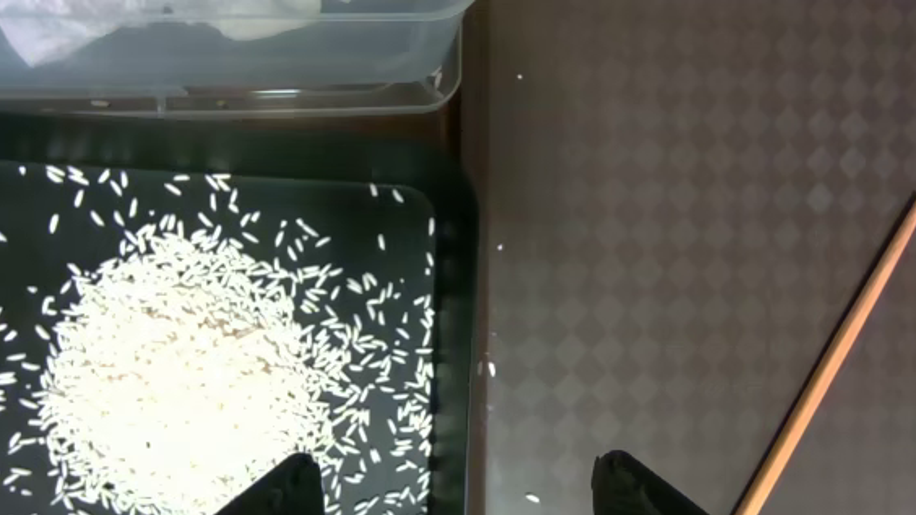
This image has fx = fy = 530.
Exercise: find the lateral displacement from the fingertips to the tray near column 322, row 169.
5.2cm to the left to line up with the tray near column 322, row 169.
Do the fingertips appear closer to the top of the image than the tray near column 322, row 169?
No.
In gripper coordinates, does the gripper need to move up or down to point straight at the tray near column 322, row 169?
In the gripper's own frame, the vertical direction toward the tray near column 322, row 169 is up.
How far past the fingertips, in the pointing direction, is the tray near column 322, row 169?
14.1cm in the pointing direction.
